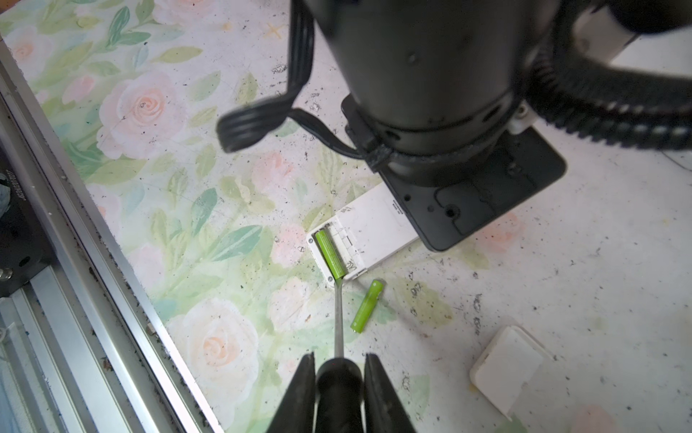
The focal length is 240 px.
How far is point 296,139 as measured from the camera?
10.28 inches

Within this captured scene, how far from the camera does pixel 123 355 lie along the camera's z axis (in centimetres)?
21.3

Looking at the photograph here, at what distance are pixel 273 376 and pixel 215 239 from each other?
129 mm

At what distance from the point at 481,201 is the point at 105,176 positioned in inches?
14.01

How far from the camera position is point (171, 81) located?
0.29m

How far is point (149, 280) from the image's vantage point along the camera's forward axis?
0.23 metres

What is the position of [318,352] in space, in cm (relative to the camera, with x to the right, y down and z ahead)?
(-1.7, 9.7, 20.4)

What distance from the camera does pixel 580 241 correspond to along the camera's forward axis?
21.7 cm

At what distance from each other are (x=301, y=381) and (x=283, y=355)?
0.15 metres

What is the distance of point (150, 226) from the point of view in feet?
0.80

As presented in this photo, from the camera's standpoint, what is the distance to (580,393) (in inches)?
7.33

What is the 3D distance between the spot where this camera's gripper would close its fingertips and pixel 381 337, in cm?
12.1

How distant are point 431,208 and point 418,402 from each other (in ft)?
0.50

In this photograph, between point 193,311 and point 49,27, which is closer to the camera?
point 193,311

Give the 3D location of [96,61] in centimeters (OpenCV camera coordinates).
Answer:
(-31.0, -20.0, 30.9)

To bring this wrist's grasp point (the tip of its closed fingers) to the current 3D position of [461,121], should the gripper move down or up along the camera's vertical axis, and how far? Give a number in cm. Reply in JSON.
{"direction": "up", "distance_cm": 7.8}

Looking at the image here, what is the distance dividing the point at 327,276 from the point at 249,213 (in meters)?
0.10

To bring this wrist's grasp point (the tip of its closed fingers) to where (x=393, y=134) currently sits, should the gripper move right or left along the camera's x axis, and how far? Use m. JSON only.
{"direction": "right", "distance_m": 0.019}

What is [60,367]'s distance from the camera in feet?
0.70

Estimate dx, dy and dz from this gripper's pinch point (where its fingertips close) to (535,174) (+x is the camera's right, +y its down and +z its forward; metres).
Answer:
(0.088, -0.074, 0.013)

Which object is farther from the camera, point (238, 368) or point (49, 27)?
point (49, 27)

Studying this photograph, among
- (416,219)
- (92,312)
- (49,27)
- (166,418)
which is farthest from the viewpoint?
(49,27)

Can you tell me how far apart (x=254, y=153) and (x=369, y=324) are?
19.8 cm

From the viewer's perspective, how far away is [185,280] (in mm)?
227

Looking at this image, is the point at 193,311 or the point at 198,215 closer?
the point at 193,311

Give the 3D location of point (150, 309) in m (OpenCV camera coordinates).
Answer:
(-0.174, 0.069, 0.223)

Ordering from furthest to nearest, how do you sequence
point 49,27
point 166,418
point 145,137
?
point 49,27, point 145,137, point 166,418
